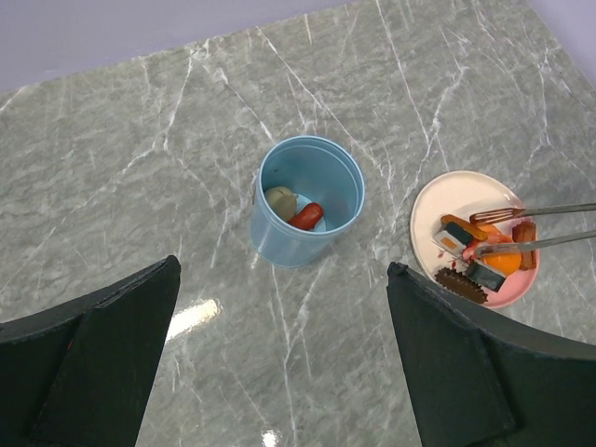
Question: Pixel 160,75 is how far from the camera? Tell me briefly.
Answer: Close to 53.5 cm.

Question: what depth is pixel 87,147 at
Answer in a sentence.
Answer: I'd estimate 48.3 cm.

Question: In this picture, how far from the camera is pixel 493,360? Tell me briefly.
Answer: About 7.0 cm from the camera.

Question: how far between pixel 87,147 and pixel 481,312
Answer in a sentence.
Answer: I'd say 52.6 cm.

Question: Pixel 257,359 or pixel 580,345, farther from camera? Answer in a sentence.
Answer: The farther one is pixel 257,359.

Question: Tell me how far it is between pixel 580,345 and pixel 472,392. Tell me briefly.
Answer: Looks like 2.3 cm.

